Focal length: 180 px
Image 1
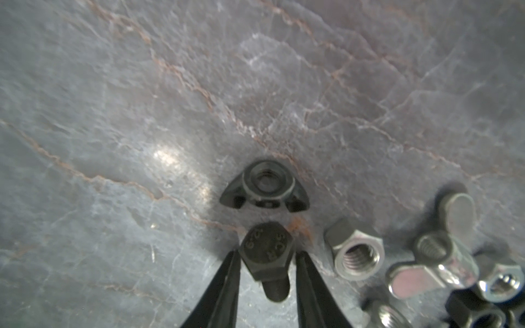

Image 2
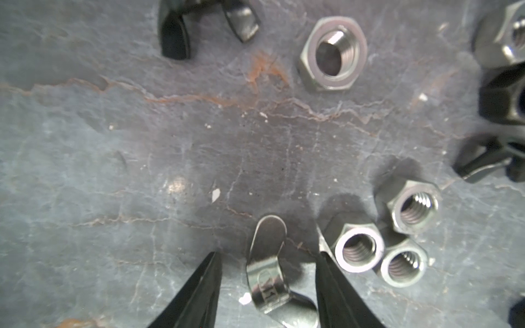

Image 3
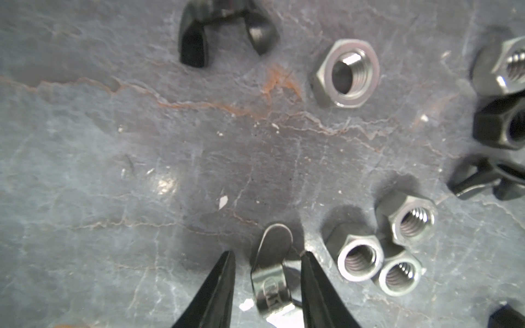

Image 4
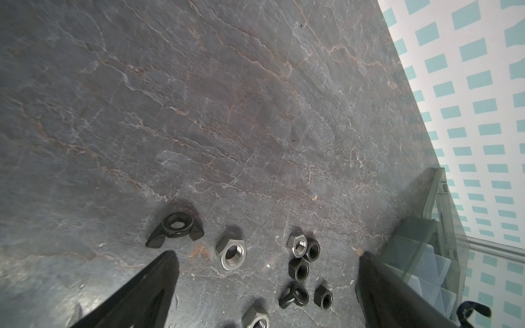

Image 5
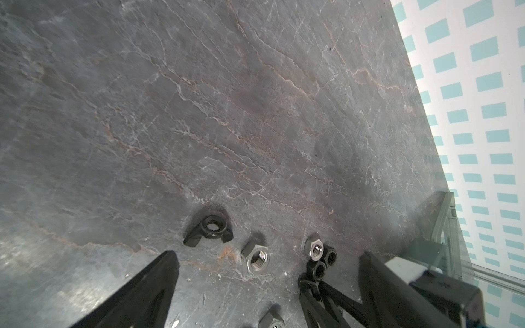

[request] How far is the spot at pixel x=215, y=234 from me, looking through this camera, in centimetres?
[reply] 13.8 centimetres
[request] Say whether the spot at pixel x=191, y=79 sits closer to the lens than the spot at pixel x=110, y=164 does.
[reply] no
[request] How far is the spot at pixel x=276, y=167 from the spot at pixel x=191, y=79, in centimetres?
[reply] 10.8 centimetres
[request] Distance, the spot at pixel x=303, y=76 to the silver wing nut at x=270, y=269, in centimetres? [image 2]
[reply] 8.6 centimetres
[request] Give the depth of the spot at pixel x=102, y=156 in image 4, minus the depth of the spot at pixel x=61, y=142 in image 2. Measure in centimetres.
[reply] 4.1 centimetres
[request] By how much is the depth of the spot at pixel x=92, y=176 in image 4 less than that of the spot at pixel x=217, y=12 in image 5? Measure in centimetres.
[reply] 4.1 centimetres
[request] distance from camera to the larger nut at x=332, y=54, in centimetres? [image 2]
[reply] 7.8 centimetres
